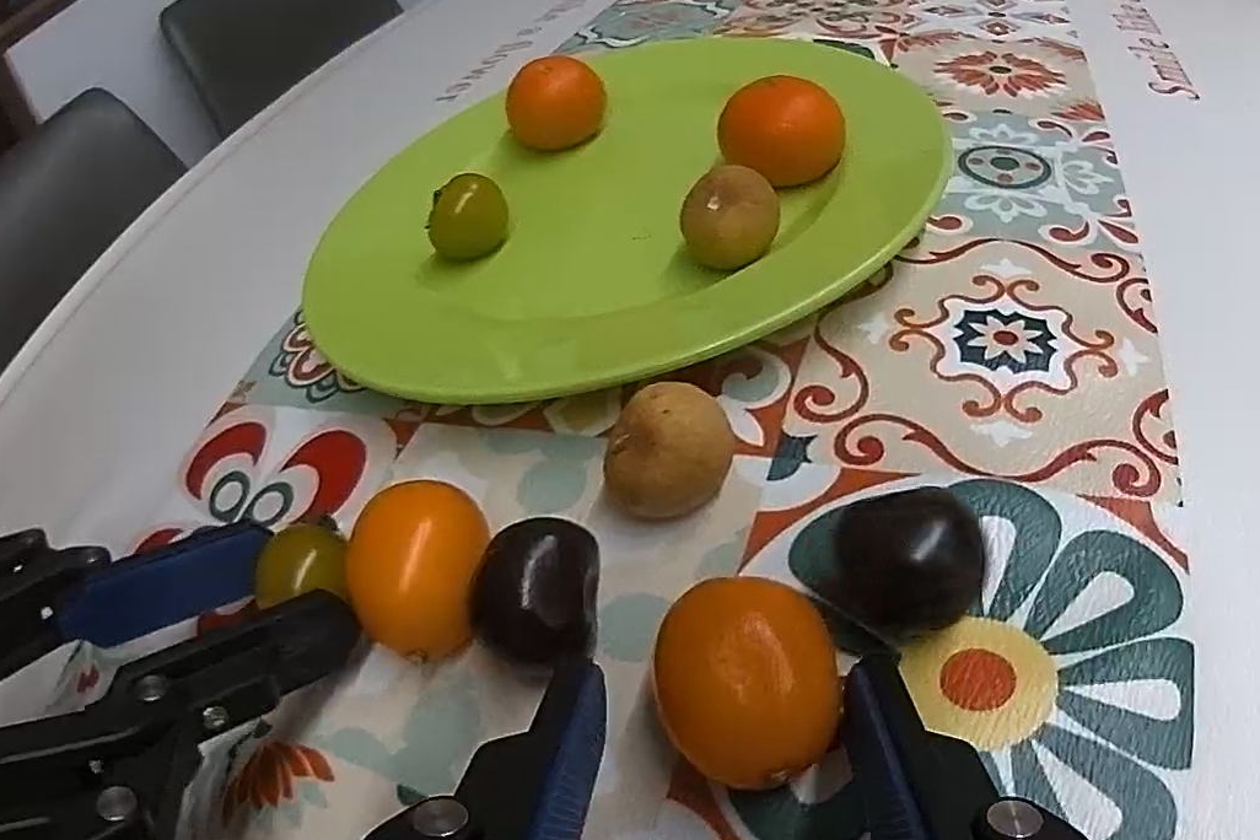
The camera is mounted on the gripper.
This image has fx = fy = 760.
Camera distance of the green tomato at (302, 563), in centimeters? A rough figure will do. 14 cm.
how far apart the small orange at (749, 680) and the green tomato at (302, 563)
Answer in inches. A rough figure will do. 4 in.
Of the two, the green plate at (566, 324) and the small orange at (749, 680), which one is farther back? The green plate.
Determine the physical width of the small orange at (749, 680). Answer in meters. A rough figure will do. 0.03 m.
